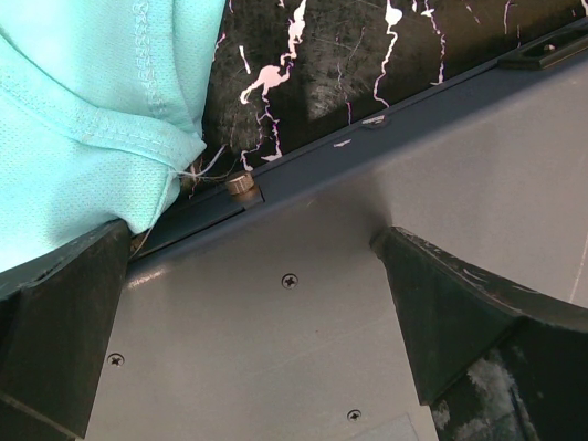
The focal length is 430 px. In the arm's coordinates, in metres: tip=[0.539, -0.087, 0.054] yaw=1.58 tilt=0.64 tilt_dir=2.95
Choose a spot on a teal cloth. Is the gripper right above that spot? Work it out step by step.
Teal cloth: at (62, 37)
Where the gripper would land: (259, 235)
Offset right in the image ≈ -0.064 m
Offset up in the image ≈ 0.066 m
Image right, in the arm's axes = (cos(yaw), sin(yaw)) = (cos(1.58), sin(1.58)) = (-0.009, 1.000)
Image up, in the arm's axes = (-sin(yaw), cos(yaw)) = (-1.000, -0.009)
Move = offset right × image right + offset up × image up = -0.064 × (-0.009, 1.000) + 0.066 × (-1.000, -0.009) = (-0.065, -0.065) m
Target = tip + move = (0.539, -0.087) + (-0.065, -0.065) = (0.474, -0.152) m
Length of the move = √((-0.065)² + (-0.065)²) = 0.092 m
Lined up (within 0.02 m)? 0.092 ≥ 0.02, so no
